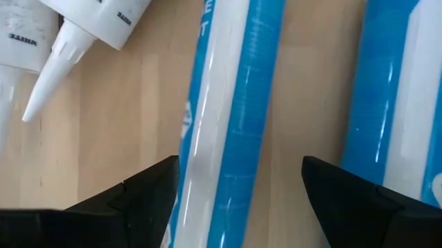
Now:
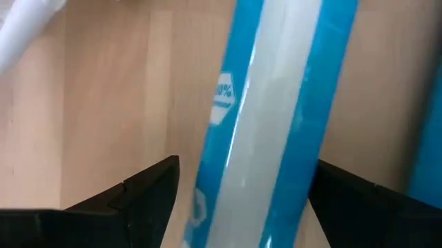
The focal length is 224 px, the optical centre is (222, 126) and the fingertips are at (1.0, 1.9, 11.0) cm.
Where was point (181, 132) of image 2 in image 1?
[166, 144]
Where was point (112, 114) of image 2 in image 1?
[116, 134]
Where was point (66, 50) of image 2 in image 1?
[81, 88]
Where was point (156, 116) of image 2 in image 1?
[149, 134]
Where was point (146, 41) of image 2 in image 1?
[140, 77]
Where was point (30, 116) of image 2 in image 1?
[54, 138]
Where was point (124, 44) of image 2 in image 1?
[124, 81]
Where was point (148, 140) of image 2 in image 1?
[143, 152]
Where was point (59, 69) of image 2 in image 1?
[76, 103]
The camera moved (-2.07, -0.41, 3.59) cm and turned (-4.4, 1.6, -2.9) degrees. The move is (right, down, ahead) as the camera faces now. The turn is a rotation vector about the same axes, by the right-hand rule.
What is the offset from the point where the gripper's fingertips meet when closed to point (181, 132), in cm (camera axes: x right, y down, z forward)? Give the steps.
Match in image 1: (166, 144)
Lens distortion: small
With the camera's turn undone = (166, 144) rotated by (4.4, -1.6, 2.9) degrees = (159, 124)
Parallax in x = 159 - 181 = -22 px
Pixels from centre = 159 - 222 = -63 px
Depth = (focal length × move right - pixels from centre × move ahead) / parallax = (224 × (-2.07) - (-63) × 3.59) / (-22) = (-463.68 - (-226.17)) / (-22) = -237.51 / (-22) = 10.8 cm
Right of the camera = (x - centre x) × depth / focal length = (181 - 222) × 10.8 / 224 = -2.0 cm
Down from the camera = (y - centre y) × depth / focal length = (132 - 126) × 10.8 / 224 = 0.3 cm
From the fingertips = (right, down, depth) - fingertips = (-2.0, 0.3, 10.8) - (1.0, 1.9, 11.0) = (-3.0, -1.6, -0.2) cm
Between the fingers? maybe
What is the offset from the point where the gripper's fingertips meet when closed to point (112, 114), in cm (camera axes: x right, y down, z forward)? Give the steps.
Match in image 1: (116, 134)
Lens distortion: small
With the camera's turn undone = (116, 134) rotated by (4.4, -1.6, 2.9) degrees = (108, 111)
Parallax in x = 108 - 112 = -4 px, too small to triangulate
Depth by eye ≈ 12.0 cm
Right of the camera = (x - centre x) × depth / focal length = (112 - 222) × 12.0 / 224 = -5.9 cm
Down from the camera = (y - centre y) × depth / focal length = (114 - 126) × 12.0 / 224 = -0.6 cm
From the fingertips = (right, down, depth) - fingertips = (-5.9, -0.6, 12.0) - (1.0, 1.9, 11.0) = (-6.9, -2.5, 1.0) cm
Between the fingers? no
